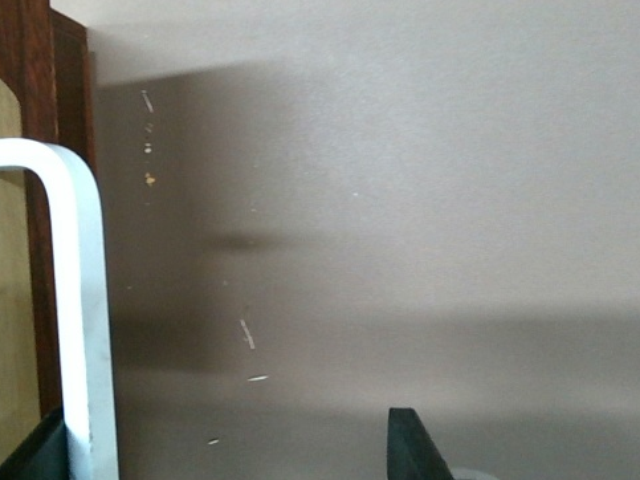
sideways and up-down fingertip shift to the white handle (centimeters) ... left: 4.3, then up: 7.7
